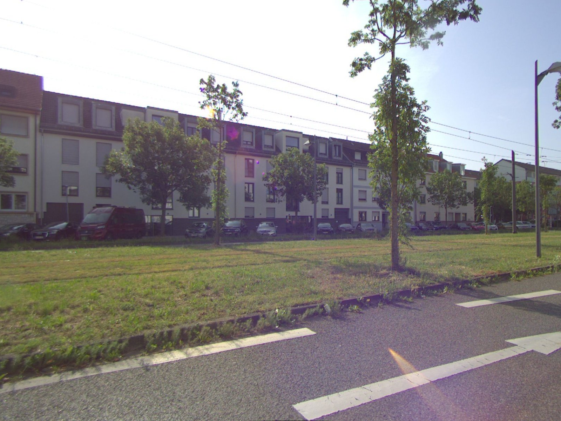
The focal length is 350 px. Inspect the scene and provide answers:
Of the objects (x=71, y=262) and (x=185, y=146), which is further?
(x=185, y=146)

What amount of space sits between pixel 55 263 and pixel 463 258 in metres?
11.4

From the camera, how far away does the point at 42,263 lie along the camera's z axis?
32.7 ft

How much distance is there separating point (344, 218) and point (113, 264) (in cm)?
4345

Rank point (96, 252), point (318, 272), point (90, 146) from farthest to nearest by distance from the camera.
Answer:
point (90, 146) → point (96, 252) → point (318, 272)

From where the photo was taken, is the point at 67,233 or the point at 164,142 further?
the point at 164,142

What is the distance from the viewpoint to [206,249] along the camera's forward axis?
13569 mm

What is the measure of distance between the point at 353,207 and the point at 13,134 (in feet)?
129

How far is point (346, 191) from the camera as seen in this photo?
164 ft

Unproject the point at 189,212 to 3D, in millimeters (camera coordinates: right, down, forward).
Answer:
(-9821, 166, 38160)

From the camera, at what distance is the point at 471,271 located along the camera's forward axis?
7594 millimetres

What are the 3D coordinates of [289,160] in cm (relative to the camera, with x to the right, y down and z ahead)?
(91, -482, 3456)

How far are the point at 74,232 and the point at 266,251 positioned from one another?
16.3 meters

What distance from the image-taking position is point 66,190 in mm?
32141

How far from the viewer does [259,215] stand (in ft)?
139

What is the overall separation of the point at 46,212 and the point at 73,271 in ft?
92.1

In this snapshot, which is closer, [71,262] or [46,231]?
[71,262]

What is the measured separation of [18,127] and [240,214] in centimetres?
2171

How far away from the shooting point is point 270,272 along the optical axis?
298 inches

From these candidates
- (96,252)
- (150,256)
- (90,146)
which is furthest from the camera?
(90,146)

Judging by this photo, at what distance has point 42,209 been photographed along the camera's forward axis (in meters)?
31.0

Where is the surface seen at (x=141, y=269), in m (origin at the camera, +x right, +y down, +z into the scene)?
(-3.34, 1.37, 8.47)

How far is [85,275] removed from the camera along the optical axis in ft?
24.1
